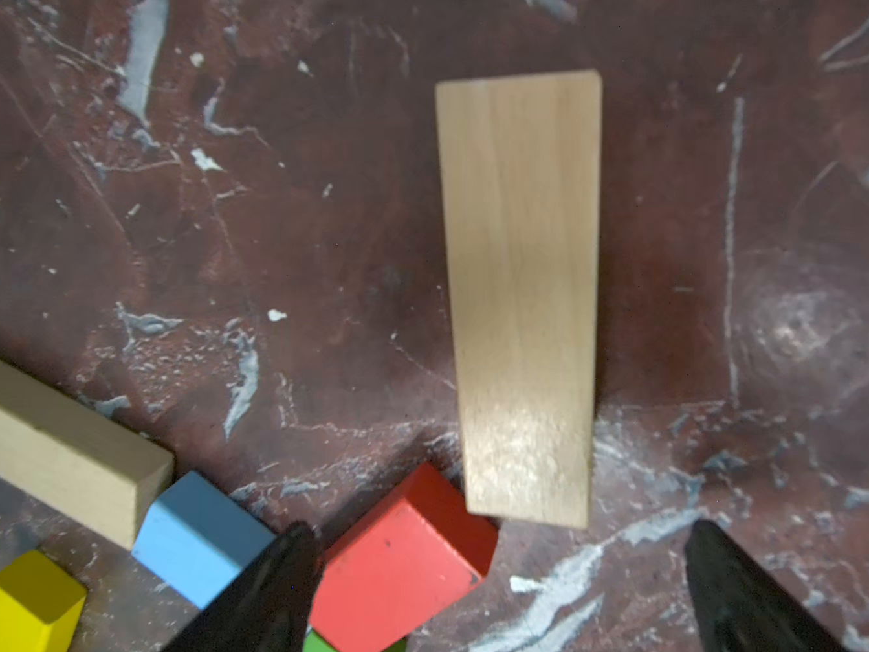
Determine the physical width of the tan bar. Approximately 1.2 inches
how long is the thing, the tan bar Approximately 3.5 inches
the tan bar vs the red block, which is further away The red block
